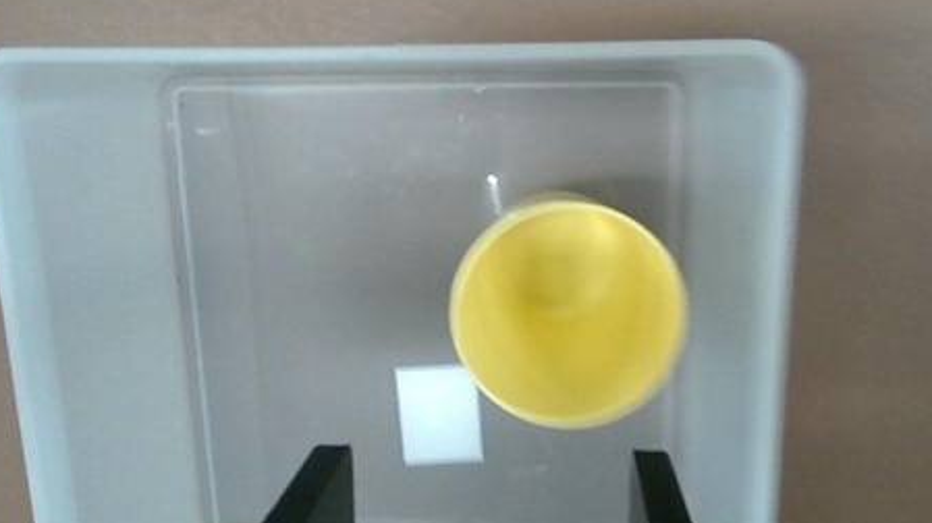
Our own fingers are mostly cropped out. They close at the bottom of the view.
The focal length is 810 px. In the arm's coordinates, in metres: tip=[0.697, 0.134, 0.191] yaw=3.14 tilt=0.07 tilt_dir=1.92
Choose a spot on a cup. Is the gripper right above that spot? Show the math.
Cup: at (567, 310)
Going straight down, the gripper lands at: (505, 318)
Offset right in the image ≈ 0.026 m
Offset up in the image ≈ -0.009 m
Image right, in the arm's axes = (cos(yaw), sin(yaw)) = (cos(3.14), sin(3.14)) = (-1.000, 0.002)
Image up, in the arm's axes = (-sin(yaw), cos(yaw)) = (-0.002, -1.000)
Move = offset right × image right + offset up × image up = 0.026 × (-1.000, 0.002) + (-0.009) × (-0.002, -1.000) = (-0.026, 0.009) m
New position = tip + move = (0.697, 0.134) + (-0.026, 0.009) = (0.671, 0.143) m
Distance to move = √((-0.026)² + 0.009²) = 0.028 m
Lined up (within 0.02 m)? 0.028 ≥ 0.02, so no
